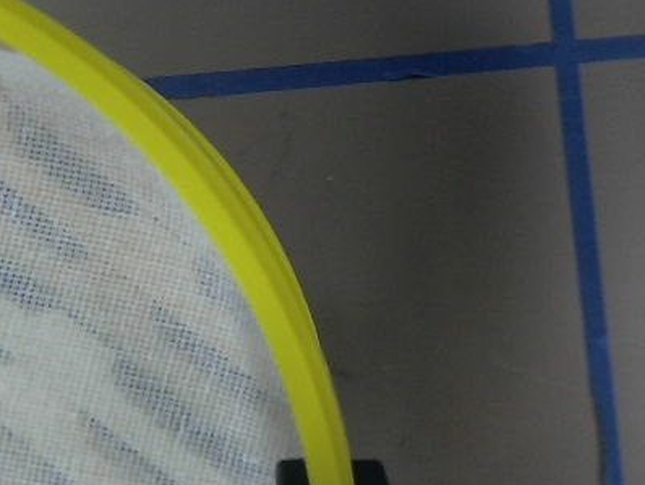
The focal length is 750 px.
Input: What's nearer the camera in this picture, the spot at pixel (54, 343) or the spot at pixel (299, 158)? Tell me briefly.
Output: The spot at pixel (54, 343).
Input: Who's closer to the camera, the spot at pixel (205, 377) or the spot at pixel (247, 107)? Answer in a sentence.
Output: The spot at pixel (205, 377) is closer.
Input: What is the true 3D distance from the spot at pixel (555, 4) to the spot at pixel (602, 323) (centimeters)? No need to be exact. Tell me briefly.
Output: Around 14 cm, point to point.
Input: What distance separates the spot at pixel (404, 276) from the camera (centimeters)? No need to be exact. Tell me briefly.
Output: Close to 32 cm.
